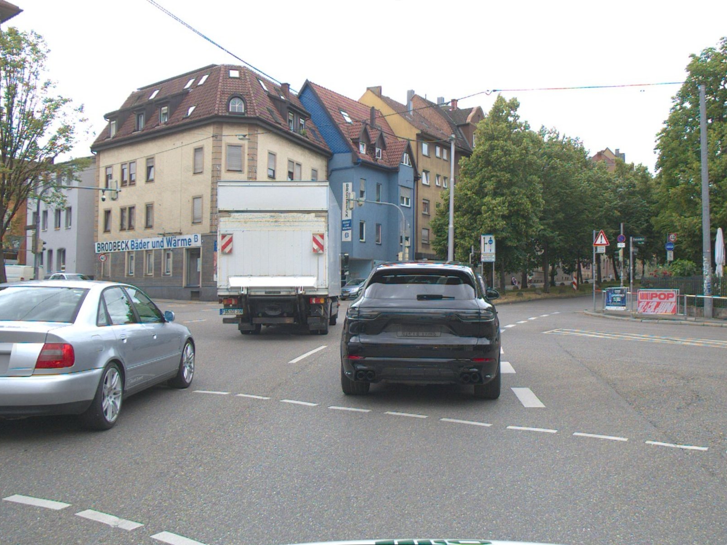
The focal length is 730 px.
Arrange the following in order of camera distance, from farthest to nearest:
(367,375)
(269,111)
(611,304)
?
(269,111) > (611,304) > (367,375)

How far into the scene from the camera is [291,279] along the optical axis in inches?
650

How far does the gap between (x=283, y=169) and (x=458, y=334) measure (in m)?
45.9

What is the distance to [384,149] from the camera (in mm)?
62776

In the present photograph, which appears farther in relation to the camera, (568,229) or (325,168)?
(325,168)

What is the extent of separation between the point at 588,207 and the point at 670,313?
25210mm

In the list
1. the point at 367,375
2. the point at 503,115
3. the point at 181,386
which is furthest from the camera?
the point at 503,115

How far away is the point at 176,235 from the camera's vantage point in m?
51.3

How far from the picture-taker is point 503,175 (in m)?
45.7

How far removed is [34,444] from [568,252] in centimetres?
5385

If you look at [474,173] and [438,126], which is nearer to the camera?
[474,173]

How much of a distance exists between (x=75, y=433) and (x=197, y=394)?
269cm

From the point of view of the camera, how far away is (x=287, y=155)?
175 feet

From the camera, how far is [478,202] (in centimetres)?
4634

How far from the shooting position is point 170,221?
51.8m

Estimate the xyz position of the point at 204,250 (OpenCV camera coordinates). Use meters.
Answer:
(-10.53, -1.42, 49.03)

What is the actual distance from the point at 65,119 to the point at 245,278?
1714cm

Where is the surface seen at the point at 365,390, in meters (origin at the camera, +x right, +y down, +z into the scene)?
(0.03, 1.34, 8.78)

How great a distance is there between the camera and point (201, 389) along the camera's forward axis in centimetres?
965

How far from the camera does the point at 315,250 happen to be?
16539mm

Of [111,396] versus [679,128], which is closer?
[111,396]

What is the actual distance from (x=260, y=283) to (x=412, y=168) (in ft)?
163

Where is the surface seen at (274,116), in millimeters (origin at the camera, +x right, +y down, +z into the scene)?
(-6252, -10423, 51670)
